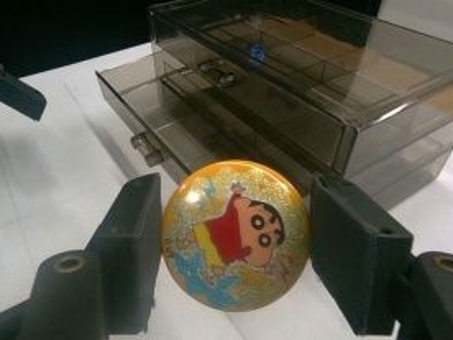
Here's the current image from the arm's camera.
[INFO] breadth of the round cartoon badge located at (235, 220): 3.7 centimetres.
